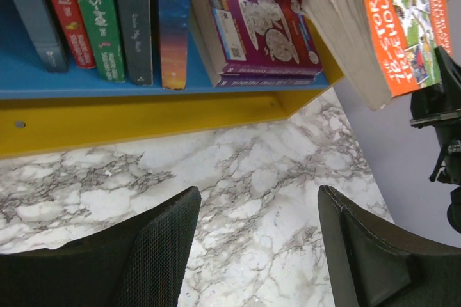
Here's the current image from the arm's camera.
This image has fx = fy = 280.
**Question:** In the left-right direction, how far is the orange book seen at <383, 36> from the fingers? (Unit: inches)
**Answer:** Right: 4.4 in

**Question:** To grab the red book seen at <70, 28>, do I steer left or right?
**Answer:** Left

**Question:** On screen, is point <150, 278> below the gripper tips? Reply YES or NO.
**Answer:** YES

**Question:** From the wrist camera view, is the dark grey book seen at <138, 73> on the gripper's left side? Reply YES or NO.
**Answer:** YES

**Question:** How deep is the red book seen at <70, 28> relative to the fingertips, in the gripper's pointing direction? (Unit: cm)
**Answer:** 13.9 cm

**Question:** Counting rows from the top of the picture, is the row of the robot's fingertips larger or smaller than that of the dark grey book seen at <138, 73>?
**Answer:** Larger

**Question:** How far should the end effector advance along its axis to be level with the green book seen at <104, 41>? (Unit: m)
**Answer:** 0.138 m

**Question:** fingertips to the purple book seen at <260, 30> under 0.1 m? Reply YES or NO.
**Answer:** NO

